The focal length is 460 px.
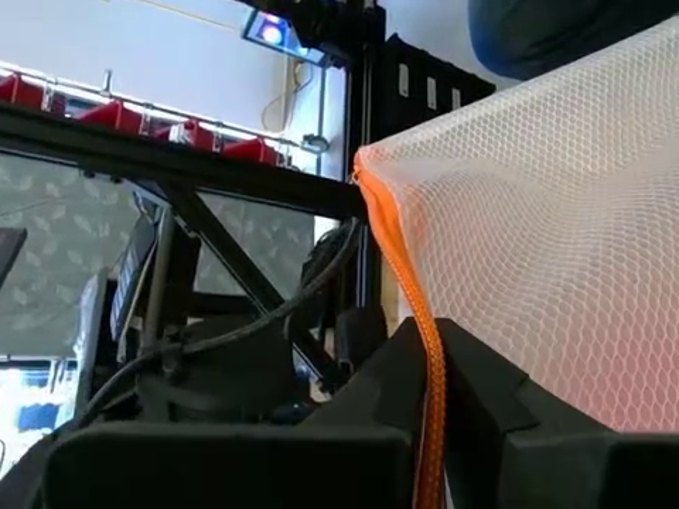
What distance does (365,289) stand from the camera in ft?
1.682

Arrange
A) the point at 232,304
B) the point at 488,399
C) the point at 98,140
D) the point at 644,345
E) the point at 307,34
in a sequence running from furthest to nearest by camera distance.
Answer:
the point at 232,304 > the point at 307,34 > the point at 98,140 > the point at 644,345 > the point at 488,399

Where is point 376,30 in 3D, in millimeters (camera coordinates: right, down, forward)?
(49, -286, 583)

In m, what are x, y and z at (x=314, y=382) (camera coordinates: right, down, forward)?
(-0.025, 0.137, 0.494)

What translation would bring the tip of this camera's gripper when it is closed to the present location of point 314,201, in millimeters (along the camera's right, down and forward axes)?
(-46, -77, 388)

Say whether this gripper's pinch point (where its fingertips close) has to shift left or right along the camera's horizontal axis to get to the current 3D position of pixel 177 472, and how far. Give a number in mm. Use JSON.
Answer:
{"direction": "left", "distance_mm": 34}

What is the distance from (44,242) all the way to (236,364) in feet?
5.711

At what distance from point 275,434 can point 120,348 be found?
0.859 metres

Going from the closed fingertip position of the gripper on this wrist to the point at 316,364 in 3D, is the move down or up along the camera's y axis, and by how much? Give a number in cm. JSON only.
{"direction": "down", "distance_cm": 9.1}

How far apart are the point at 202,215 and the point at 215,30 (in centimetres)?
247.8

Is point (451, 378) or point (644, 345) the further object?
point (644, 345)

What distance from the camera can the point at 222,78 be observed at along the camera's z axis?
8.508 feet

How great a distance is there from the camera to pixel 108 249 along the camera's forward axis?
178.4cm

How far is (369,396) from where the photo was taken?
0.216 feet

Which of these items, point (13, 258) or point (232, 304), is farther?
point (232, 304)

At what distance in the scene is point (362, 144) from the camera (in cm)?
55.7

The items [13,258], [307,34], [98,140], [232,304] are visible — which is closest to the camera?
[98,140]

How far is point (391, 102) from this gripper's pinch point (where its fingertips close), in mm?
501

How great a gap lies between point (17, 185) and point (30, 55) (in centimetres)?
93.9

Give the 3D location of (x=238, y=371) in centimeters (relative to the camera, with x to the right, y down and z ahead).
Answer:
(-5.5, 6.5, 26.0)

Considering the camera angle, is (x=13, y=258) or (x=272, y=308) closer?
(x=272, y=308)

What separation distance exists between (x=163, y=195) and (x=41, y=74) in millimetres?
2329

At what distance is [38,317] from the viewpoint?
1713 mm

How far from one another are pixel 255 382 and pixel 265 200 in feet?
0.839

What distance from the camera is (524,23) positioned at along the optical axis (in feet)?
1.943

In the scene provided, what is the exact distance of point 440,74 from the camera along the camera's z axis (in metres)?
0.595

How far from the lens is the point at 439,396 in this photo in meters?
0.082
